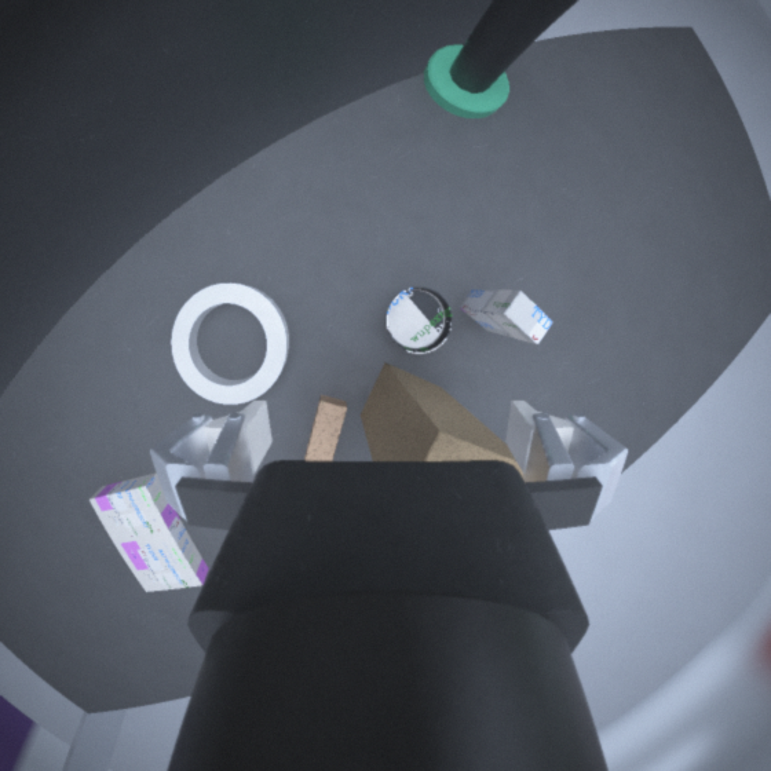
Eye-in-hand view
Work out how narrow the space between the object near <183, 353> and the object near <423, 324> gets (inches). 3.6
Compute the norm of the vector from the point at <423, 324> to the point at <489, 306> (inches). 3.1
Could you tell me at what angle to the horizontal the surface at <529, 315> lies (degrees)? 0
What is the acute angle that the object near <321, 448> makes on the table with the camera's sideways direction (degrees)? 73
